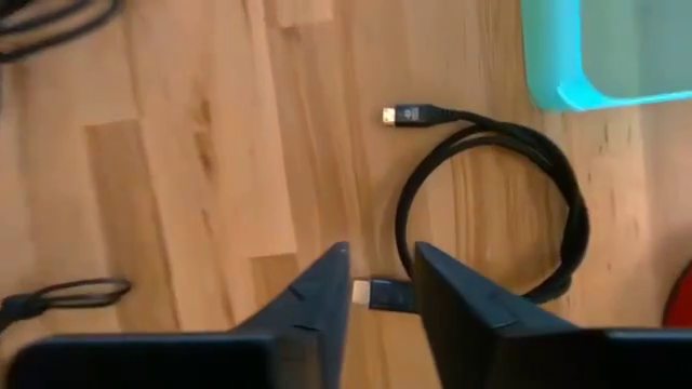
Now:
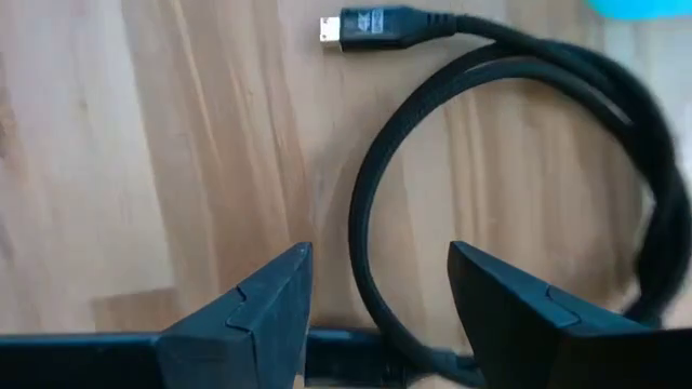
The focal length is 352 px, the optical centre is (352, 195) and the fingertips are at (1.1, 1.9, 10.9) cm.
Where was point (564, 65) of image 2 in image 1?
[517, 137]
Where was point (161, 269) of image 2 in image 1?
[289, 241]
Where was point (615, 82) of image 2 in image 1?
[544, 146]
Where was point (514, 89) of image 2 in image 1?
[490, 149]
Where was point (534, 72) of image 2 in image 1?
[500, 141]
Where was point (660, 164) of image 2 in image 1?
[571, 192]
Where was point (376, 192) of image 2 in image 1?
[411, 207]
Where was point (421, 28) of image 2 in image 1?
[438, 117]
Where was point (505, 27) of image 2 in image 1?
[483, 117]
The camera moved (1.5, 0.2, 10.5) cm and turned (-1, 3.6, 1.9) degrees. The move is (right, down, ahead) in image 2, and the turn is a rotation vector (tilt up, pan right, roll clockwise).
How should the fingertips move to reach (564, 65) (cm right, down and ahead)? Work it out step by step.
Same point in image 1: (517, 137)
Lens distortion: small
Corrected for the turn = (517, 137) rotated by (1, -3.6, -1.9) degrees = (489, 127)
Parallax in x = 489 - 564 = -75 px
Pixels from centre = 489 - 352 = 137 px
Depth = (focal length * move right - pixels from centre * move ahead) / parallax = (352 * 1.5 - 137 * 10.5) / (-75) = (528 - 1438.5) / (-75) = -910.5 / (-75) = 12.1 cm
Right of the camera ≈ 7.4 cm
Down from the camera ≈ -4.6 cm
Offset = (right, down, depth) - fingertips = (7.4, -4.6, 12.1) - (1.1, 1.9, 10.9) = (6.3, -6.5, 1.2) cm
Would closing now pinch that exact spot? no
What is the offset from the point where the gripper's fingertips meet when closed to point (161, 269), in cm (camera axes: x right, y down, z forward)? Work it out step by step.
Same point in image 1: (289, 241)
Lens distortion: small
Corrected for the turn = (289, 241) rotated by (1, -3.6, -1.9) degrees = (268, 238)
Parallax in x = 268 - 161 = 107 px
Pixels from centre = 268 - 352 = -84 px
Depth = (focal length * move right - pixels from centre * move ahead) / parallax = (352 * 1.5 - (-84) * 10.5) / 107 = (528 - (-882)) / 107 = 1410 / 107 = 13.2 cm
Right of the camera = (x - centre x) * depth / focal length = (161 - 352) * 13.2 / 352 = -7.2 cm
Down from the camera = (y - centre y) * depth / focal length = (269 - 195) * 13.2 / 352 = 2.8 cm
Offset = (right, down, depth) - fingertips = (-7.2, 2.8, 13.2) - (1.1, 1.9, 10.9) = (-8.3, 0.9, 2.3) cm
Would closing now pinch that exact spot? no
